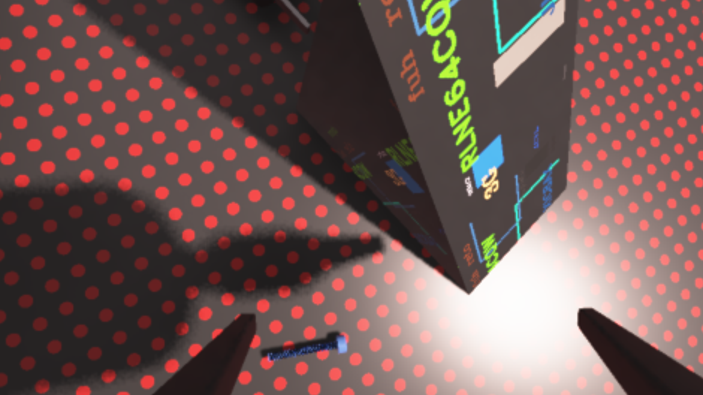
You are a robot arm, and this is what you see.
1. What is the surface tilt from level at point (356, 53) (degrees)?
About 90 deg
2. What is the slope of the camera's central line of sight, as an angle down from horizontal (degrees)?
About 81 deg
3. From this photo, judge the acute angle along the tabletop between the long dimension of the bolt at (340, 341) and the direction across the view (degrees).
About 7 deg
